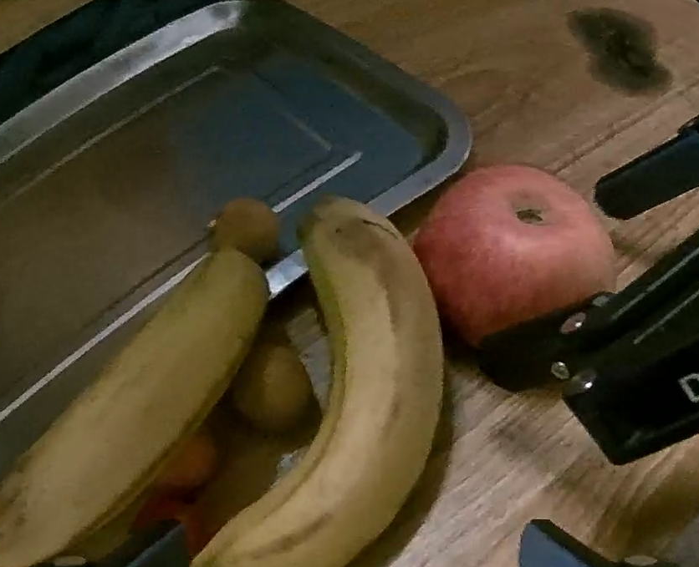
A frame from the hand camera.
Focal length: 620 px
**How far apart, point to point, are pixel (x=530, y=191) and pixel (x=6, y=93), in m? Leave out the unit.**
0.277

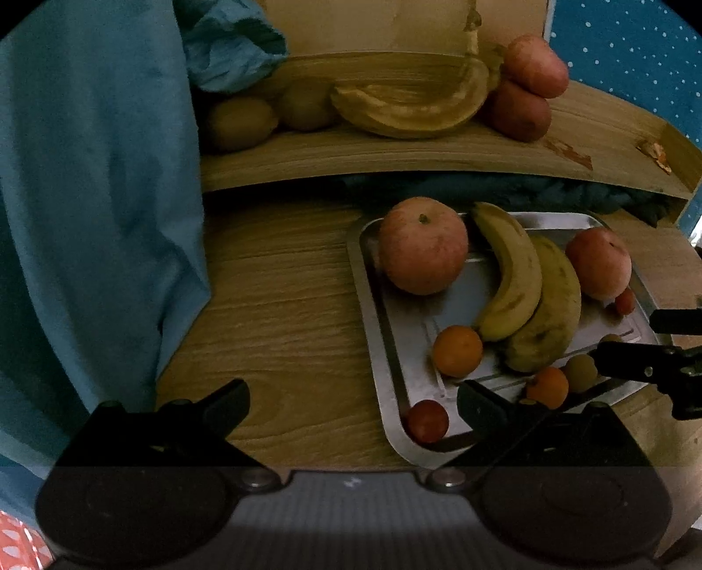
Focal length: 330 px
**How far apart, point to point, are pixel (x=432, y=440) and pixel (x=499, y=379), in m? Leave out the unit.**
0.071

